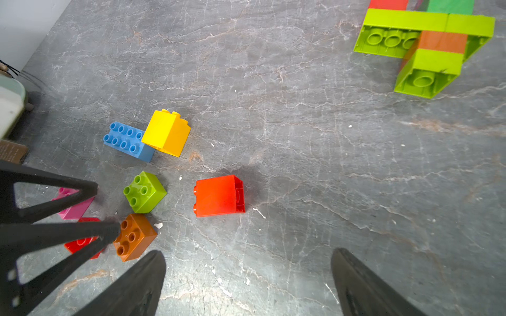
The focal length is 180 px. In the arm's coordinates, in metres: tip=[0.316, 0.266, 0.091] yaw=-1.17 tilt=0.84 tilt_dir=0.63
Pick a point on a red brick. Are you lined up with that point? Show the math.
Red brick: pixel (218, 195)
Going straight down, the gripper lands at: (268, 244)
Error right in the image ≈ -0.040 m
Error up in the image ≈ 0.039 m
Image right, in the arm's axes = (cos(yaw), sin(yaw)) = (cos(-1.17), sin(-1.17)) = (0.390, -0.921)
Image up, in the arm's axes = (-sin(yaw), cos(yaw)) = (0.921, 0.390)
Move = error right * image right + error up * image up = -0.040 * (0.390, -0.921) + 0.039 * (0.921, 0.390) = (0.020, 0.052) m
Goal = tip + move = (0.316, 0.266) + (0.020, 0.052) = (0.336, 0.318) m
Length of the move = sqrt(0.020^2 + 0.052^2) = 0.056 m
Lined up (within 0.02 m)? 0.056 >= 0.02, so no
